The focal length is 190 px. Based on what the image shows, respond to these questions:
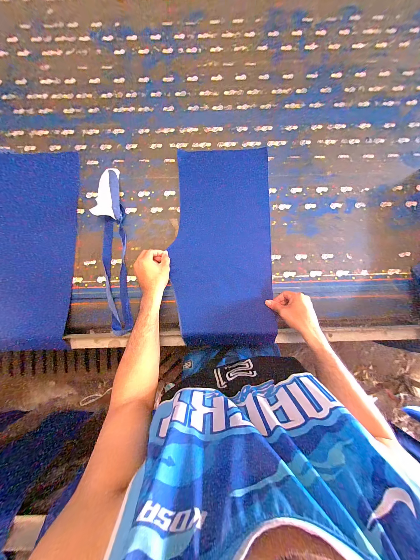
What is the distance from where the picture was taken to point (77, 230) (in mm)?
567

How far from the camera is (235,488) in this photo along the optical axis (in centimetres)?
18.7

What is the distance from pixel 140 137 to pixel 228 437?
2.548 feet

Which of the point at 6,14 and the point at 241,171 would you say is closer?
the point at 241,171

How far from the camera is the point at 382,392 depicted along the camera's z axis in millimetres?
1554

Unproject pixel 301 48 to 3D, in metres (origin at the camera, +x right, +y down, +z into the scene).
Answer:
(0.304, -0.772, 0.637)

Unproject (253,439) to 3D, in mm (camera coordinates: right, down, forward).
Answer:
(53, 195, 234)

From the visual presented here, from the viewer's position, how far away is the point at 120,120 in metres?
0.607

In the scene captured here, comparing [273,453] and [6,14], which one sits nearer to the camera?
[273,453]

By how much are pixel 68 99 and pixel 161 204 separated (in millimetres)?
469

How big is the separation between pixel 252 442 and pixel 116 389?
0.910 ft

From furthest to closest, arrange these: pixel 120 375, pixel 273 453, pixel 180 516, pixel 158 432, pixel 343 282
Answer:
pixel 343 282 → pixel 120 375 → pixel 158 432 → pixel 273 453 → pixel 180 516

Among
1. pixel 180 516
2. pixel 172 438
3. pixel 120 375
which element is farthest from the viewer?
pixel 120 375

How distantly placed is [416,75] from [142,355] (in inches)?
47.51

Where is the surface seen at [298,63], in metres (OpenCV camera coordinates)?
(0.294, -0.717, 0.634)

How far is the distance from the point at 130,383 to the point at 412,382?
1.986m

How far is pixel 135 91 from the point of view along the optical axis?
2.022ft

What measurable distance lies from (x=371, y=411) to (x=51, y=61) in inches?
51.96

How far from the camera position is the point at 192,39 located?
64.1 cm

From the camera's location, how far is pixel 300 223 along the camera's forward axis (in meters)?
0.570

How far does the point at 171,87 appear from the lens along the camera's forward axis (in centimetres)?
62.2

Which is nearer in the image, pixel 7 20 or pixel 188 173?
pixel 188 173

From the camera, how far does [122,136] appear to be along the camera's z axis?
59.7 cm
